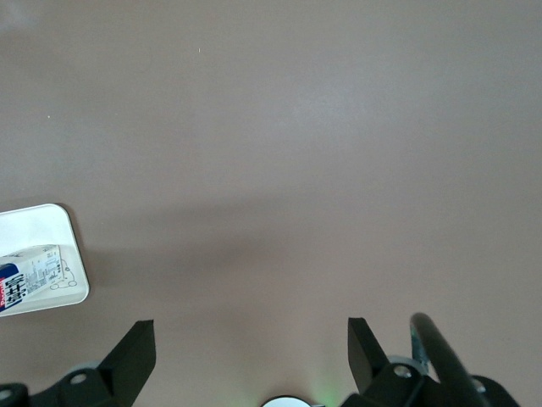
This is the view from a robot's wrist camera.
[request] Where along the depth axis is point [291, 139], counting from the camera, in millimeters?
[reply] about 638 millimeters
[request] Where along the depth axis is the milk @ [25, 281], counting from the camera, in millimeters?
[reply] about 586 millimeters
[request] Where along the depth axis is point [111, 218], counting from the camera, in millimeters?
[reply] about 672 millimeters
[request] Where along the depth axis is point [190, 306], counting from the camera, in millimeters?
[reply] about 703 millimeters
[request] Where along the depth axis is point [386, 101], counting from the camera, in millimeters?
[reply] about 622 millimeters
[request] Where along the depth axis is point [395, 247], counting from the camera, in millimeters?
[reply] about 671 millimeters
